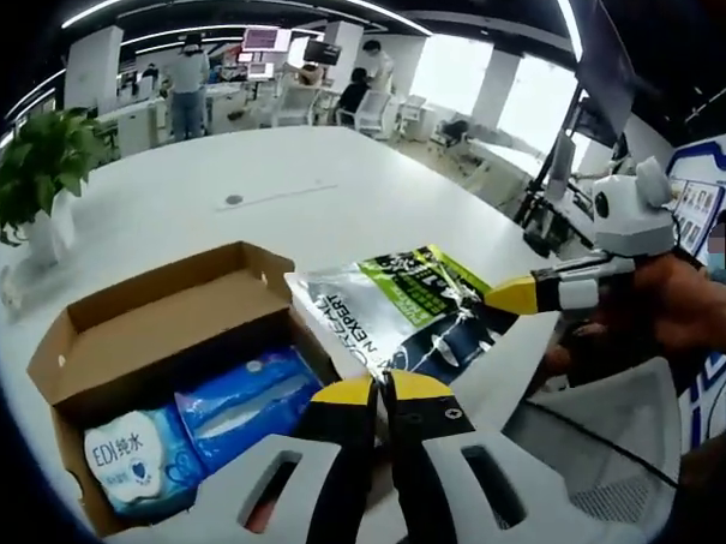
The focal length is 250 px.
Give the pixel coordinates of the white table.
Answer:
[280, 189]

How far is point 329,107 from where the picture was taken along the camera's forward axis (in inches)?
143.76

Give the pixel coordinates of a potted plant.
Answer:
(34,165)

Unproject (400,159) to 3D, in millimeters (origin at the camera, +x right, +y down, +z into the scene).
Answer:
(134, -414, 867)

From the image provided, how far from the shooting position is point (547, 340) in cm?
35.3

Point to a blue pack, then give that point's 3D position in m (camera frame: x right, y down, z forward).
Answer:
(244, 393), at (-0.097, 0.099, 0.174)

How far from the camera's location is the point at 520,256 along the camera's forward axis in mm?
541

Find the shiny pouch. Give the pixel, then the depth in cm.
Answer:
(406,309), 17.4 cm

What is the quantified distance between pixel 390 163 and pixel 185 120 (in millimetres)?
2435

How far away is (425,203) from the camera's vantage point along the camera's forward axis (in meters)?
0.623

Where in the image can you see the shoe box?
(160,345)

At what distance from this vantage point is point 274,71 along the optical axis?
246.0 centimetres

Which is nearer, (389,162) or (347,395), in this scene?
(347,395)

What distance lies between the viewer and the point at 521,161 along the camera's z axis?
206.8cm

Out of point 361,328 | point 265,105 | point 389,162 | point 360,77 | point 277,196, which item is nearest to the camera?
point 361,328

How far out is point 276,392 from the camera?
182mm

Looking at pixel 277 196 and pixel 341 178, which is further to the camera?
pixel 341 178

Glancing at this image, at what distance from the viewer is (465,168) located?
3.788m

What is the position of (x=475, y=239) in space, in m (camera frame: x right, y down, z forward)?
(0.260, -0.074, 0.546)

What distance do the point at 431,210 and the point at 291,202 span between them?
33.3cm

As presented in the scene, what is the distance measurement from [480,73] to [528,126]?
149.8 centimetres

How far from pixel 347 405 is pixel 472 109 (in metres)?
5.708
